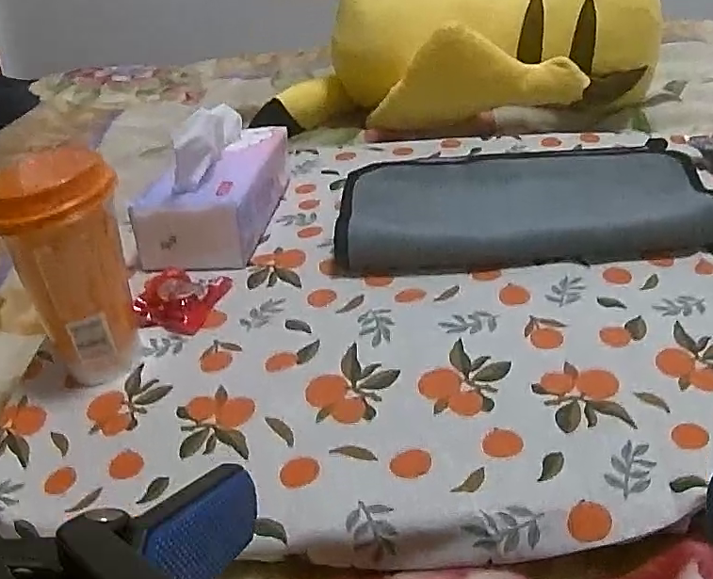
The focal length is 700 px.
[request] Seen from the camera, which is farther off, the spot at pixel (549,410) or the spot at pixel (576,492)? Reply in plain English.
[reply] The spot at pixel (549,410).
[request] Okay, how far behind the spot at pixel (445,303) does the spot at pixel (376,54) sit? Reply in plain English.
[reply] Something like 27.9 centimeters.
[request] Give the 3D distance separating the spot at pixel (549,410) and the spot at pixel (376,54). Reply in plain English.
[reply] Looks like 50.3 centimeters.
